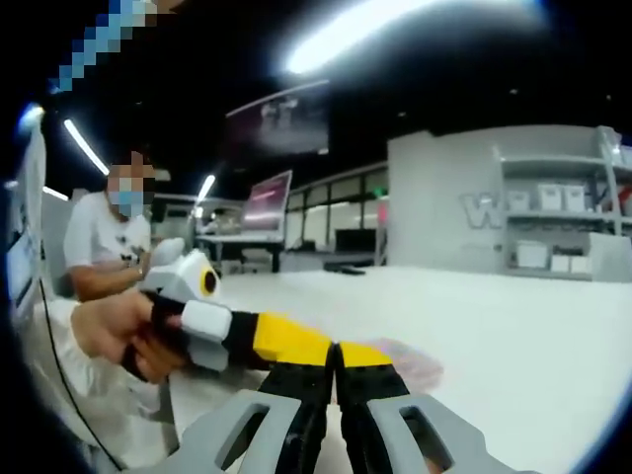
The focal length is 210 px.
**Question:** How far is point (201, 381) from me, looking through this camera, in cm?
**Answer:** 12.6 cm

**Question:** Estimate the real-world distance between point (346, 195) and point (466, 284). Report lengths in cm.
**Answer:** 418.3 cm

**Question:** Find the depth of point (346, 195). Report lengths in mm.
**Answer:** 4579 mm

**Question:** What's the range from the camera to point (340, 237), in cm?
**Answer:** 358.5 cm

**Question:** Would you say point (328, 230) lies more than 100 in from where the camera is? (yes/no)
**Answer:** yes

